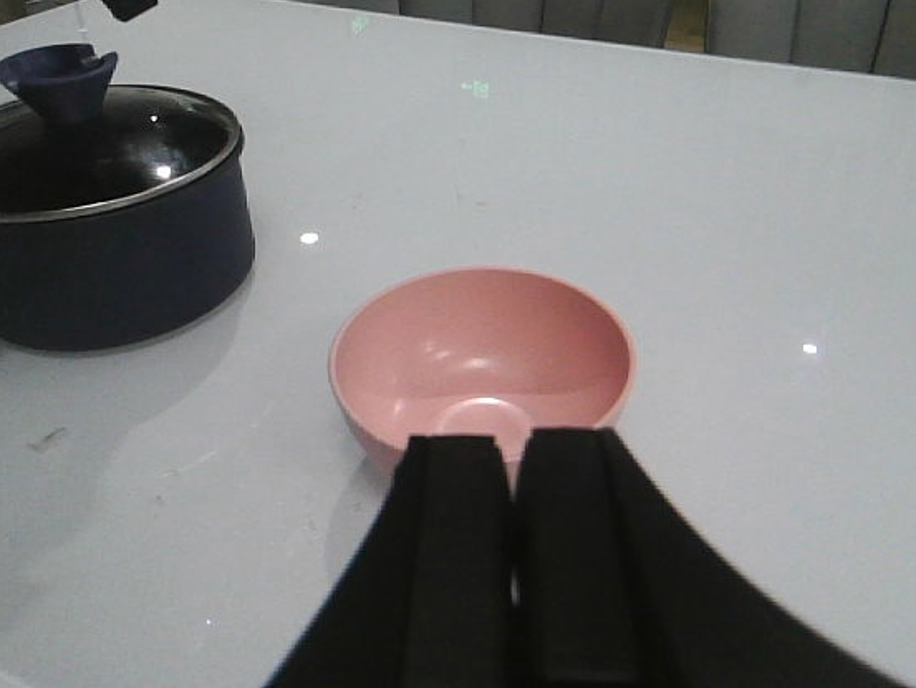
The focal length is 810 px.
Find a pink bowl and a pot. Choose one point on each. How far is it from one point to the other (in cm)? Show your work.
Pink bowl: at (501, 352), depth ≈ 42.3 cm
Pot: at (110, 224), depth ≈ 40.8 cm
Offset in the image plane ≈ 20.5 cm
Depth offset = 42.3 - 40.8 = 1.5 cm
Total distance = √(offset in the image plane² + depth offset²) = √(20.5² + 1.5²) = 20.6 cm
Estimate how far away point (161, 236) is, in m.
0.429
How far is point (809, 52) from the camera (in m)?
1.213
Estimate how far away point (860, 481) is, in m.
0.379
